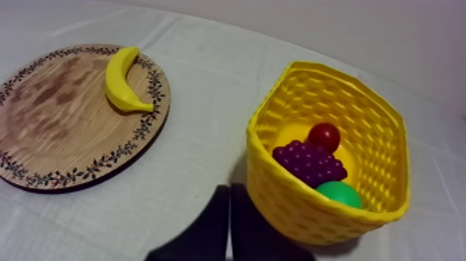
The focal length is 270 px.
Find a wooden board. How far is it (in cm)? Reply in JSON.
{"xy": [55, 118], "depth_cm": 30.9}
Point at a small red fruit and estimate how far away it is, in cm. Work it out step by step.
Pixel: (324, 137)
Opposite edges: (311, 128), (339, 142)
Size in the image = sqrt((339 - 311)^2 + (142 - 128)^2) = 31 px
Actual size ≈ 4.4 cm
Depth = focal length * actual size / size in the image = 270 * 4.4 / 31 = 38.3 cm
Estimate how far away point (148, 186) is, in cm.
28.4
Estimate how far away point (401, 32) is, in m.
0.541
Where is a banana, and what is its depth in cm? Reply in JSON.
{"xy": [123, 78], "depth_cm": 35.3}
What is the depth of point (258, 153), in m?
0.220
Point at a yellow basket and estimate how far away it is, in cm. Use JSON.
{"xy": [291, 202], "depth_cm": 22.2}
